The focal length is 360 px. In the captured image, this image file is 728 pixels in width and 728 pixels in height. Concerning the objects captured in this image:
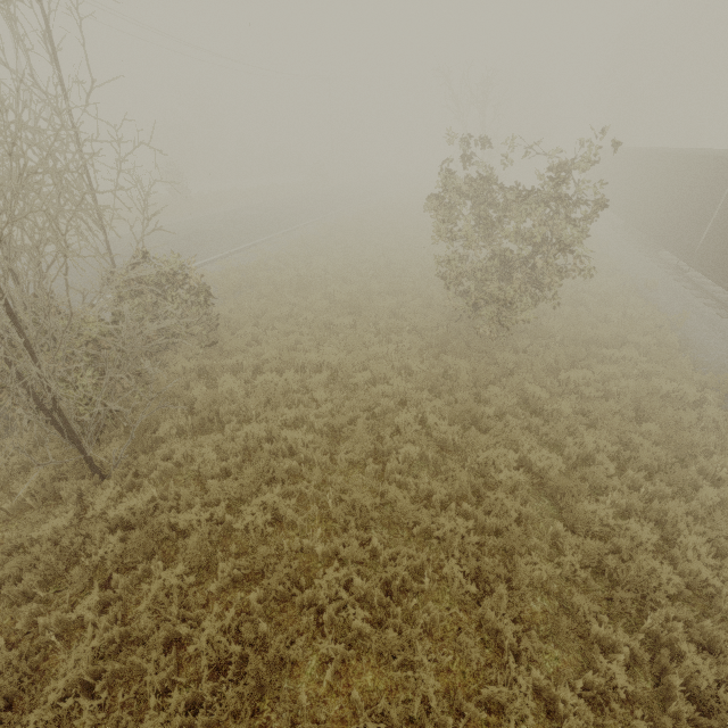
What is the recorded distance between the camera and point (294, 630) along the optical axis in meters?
4.60

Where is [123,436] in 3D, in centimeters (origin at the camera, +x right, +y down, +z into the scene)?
(-462, 139, 699)

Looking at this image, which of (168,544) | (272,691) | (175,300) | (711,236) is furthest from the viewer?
(711,236)

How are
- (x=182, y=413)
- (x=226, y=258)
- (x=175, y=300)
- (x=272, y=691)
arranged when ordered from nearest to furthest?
1. (x=272, y=691)
2. (x=182, y=413)
3. (x=175, y=300)
4. (x=226, y=258)

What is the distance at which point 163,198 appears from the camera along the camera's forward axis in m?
29.8

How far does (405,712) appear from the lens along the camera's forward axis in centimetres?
417

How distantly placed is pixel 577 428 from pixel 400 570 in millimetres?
5505

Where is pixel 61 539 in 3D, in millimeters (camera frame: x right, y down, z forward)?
(-4434, 2580, 5344)

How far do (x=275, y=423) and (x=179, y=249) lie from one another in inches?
560

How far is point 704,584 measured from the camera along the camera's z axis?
5.32 metres

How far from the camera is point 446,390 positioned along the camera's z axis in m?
9.31

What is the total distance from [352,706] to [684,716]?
3668mm

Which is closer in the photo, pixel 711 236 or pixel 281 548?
pixel 281 548

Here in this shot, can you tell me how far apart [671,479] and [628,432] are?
114cm

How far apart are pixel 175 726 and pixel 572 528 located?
6.10m

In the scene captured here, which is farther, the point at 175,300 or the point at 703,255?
the point at 703,255

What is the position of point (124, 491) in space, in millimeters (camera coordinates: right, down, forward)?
(-3998, 2137, 6078)

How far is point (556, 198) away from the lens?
28.7 ft

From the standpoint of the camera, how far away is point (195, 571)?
212 inches

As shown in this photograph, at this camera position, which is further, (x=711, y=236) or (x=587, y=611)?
(x=711, y=236)

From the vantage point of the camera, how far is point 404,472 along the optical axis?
23.0 feet
